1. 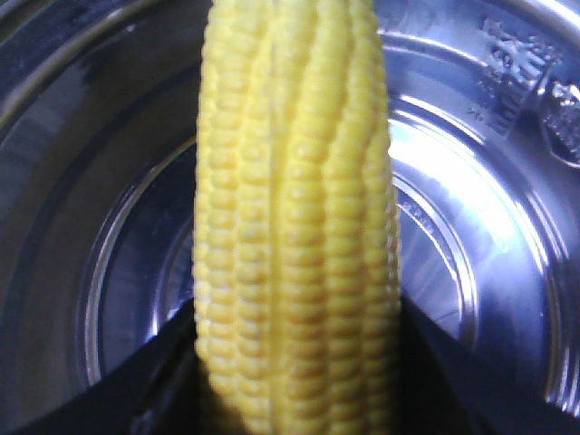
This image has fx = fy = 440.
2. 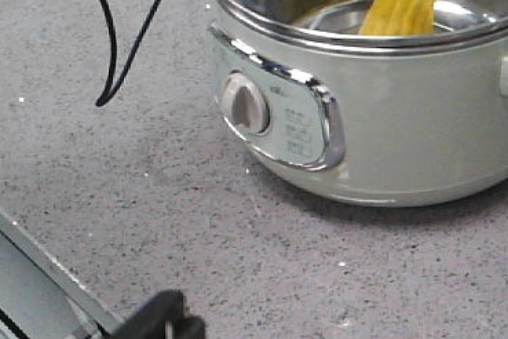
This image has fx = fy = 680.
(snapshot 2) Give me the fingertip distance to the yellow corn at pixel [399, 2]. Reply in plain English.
38.2 centimeters in a straight line.
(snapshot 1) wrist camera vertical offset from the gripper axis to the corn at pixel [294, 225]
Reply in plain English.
Shift 3.8 centimeters up to line up.
